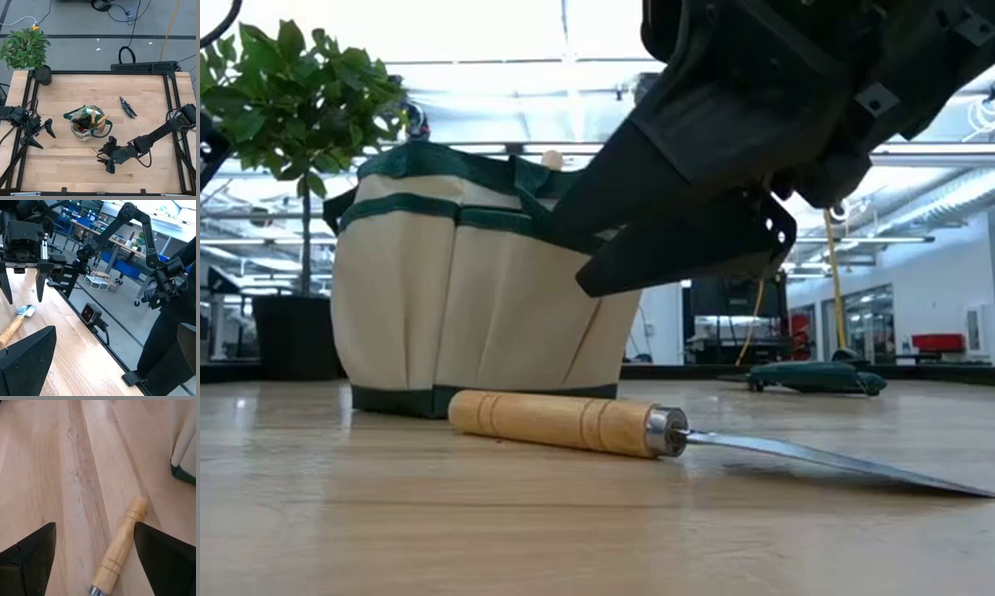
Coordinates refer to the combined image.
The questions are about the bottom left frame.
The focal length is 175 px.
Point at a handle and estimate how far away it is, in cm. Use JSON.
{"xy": [120, 547], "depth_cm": 15.4}
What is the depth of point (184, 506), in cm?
17.0
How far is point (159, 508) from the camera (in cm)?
17.6
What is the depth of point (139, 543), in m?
0.096
